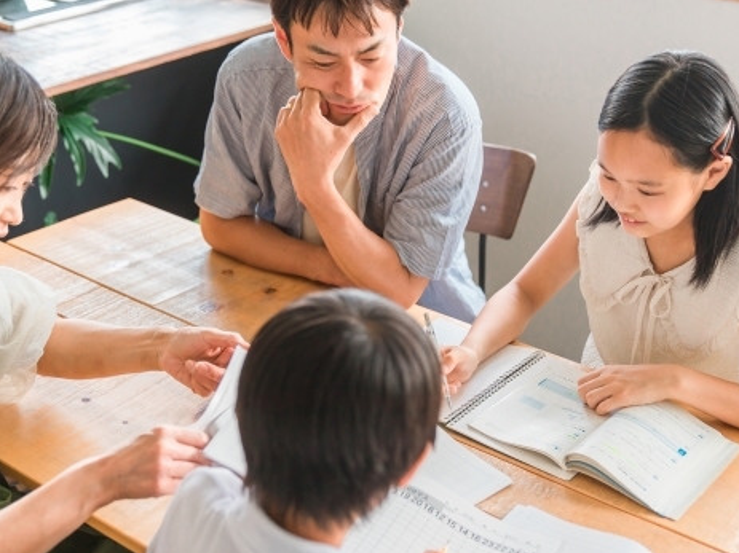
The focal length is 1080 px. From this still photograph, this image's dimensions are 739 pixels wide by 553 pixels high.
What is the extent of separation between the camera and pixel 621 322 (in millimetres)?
1753

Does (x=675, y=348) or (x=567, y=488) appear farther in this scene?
(x=675, y=348)

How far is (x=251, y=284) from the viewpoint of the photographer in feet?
5.85

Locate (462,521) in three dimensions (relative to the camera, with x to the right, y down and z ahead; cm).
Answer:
(11, 28, 124)

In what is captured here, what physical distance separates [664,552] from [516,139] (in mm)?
1660

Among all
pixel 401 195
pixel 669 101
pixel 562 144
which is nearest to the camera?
pixel 669 101

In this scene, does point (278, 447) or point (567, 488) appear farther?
point (567, 488)

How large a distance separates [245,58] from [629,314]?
812mm

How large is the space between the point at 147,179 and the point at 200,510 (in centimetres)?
233

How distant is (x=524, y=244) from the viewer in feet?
9.37

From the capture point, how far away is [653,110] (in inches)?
57.3

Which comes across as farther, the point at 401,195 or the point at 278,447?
the point at 401,195

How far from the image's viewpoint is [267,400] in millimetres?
891

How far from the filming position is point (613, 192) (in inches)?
60.6

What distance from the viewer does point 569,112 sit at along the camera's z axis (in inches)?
103

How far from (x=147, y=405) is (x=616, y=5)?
5.05 feet

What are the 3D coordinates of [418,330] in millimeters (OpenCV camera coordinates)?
(42, 46, 910)

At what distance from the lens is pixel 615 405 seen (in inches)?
56.4

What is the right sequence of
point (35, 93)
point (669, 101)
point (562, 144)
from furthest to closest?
point (562, 144), point (669, 101), point (35, 93)

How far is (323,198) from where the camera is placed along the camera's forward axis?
176cm

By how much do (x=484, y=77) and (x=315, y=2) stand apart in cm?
117

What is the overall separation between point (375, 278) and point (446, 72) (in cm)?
40

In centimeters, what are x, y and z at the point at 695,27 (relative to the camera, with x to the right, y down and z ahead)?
(71, -54, 238)
